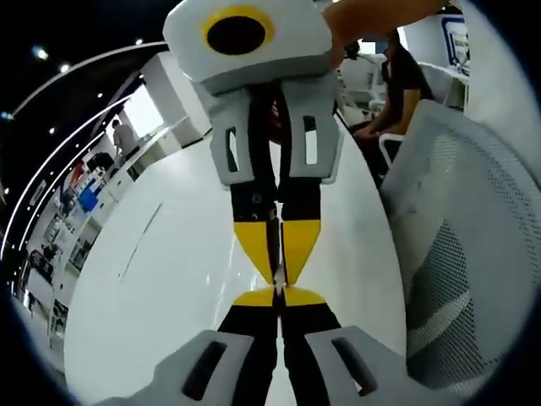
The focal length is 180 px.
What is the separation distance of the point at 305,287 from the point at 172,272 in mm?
248

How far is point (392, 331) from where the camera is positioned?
0.123 meters

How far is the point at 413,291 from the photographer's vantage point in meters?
0.152

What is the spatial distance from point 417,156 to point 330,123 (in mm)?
188

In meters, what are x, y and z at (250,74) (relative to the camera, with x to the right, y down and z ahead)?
(-0.013, -0.069, 0.077)

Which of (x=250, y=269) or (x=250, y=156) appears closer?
(x=250, y=156)

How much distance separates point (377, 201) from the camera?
24.9cm

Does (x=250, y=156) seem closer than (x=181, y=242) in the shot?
Yes

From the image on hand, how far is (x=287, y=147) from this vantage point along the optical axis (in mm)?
99

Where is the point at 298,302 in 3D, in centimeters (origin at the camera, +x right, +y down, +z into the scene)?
(1.2, 5.3, 8.7)

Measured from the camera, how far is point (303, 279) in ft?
0.684

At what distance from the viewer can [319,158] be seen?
93 millimetres

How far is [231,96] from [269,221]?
0.266 feet

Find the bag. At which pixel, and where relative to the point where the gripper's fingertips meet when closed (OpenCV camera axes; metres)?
(280, 275), offset (0.005, -0.002, -0.008)

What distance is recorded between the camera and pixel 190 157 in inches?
27.30

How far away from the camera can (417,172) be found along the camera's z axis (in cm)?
18.4

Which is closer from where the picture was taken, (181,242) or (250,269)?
(250,269)

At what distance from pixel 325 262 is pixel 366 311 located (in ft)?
0.274
